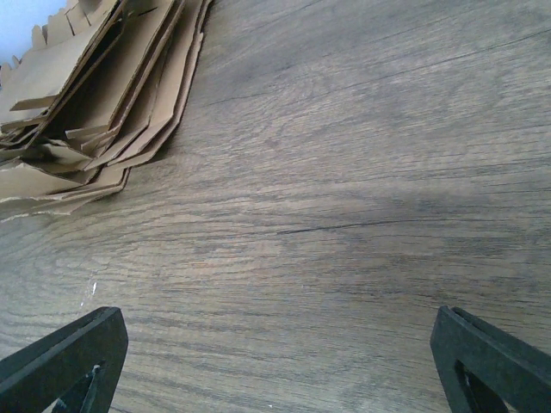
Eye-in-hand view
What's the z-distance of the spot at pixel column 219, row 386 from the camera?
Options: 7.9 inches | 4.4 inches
7.9 inches
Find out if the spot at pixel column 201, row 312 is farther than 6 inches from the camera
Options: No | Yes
Yes
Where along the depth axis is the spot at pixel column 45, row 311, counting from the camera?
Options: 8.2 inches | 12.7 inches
12.7 inches
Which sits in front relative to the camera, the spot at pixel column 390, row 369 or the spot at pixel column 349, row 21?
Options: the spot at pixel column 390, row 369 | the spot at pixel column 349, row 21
the spot at pixel column 390, row 369
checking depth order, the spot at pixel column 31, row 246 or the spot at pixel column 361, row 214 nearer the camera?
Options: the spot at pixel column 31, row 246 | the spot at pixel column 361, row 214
the spot at pixel column 361, row 214
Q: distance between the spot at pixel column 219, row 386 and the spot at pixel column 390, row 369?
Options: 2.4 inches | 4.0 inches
4.0 inches
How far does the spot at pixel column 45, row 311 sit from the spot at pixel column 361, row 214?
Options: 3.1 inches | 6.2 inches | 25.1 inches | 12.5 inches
12.5 inches
